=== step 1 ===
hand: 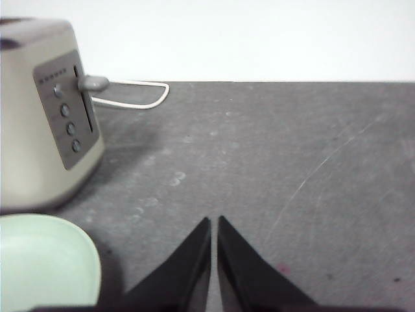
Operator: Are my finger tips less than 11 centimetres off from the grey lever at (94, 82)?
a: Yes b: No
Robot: b: No
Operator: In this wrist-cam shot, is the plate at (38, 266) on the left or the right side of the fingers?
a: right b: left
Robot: b: left
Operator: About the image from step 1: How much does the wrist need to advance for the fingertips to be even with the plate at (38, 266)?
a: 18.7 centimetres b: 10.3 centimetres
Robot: b: 10.3 centimetres
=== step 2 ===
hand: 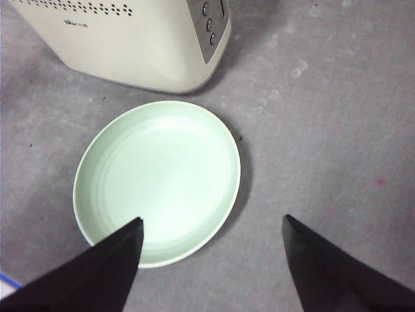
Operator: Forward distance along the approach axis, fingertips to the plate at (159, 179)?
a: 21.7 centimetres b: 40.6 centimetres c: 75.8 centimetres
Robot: a: 21.7 centimetres
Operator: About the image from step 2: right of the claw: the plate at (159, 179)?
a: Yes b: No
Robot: b: No
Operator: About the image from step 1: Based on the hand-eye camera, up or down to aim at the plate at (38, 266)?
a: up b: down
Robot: b: down
